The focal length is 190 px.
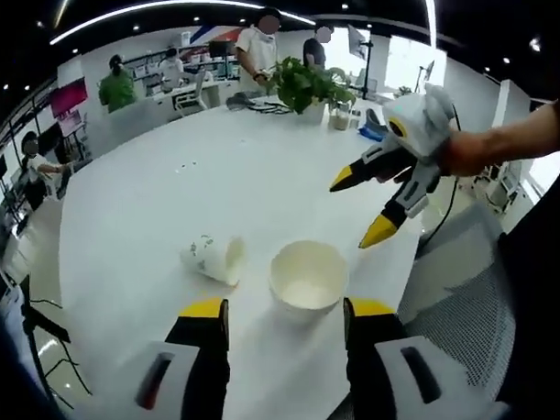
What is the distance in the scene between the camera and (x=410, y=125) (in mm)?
150

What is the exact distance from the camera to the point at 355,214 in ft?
1.292

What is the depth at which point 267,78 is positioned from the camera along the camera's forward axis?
49.08 inches

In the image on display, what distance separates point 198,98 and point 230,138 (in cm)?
202.0

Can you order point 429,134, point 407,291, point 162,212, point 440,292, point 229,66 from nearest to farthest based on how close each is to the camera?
point 429,134 → point 440,292 → point 407,291 → point 162,212 → point 229,66

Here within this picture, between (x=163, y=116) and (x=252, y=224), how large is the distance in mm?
2643

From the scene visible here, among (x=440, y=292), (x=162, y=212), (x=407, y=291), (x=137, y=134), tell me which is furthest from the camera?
(x=137, y=134)

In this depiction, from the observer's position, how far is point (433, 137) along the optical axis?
0.143 m

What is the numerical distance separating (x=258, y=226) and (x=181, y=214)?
169 mm

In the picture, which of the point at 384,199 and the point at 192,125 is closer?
the point at 384,199

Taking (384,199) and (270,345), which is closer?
(270,345)

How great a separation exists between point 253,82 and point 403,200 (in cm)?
167.0

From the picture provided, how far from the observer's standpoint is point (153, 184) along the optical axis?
0.450 m

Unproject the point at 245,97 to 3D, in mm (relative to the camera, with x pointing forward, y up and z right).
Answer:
(1024, 683, -215)

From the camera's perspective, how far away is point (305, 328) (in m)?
0.225

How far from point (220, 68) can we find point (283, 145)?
4325 millimetres

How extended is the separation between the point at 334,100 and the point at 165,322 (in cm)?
93.9

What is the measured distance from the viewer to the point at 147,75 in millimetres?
2820

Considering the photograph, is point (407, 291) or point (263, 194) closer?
point (407, 291)

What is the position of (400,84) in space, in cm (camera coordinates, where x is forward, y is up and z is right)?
(328.5, 305.2, 290.7)

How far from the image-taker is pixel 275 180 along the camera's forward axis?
47.1 centimetres

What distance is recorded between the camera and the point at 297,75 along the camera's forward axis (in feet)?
2.113

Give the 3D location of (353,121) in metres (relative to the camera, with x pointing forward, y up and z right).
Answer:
(0.803, 0.420, 0.346)
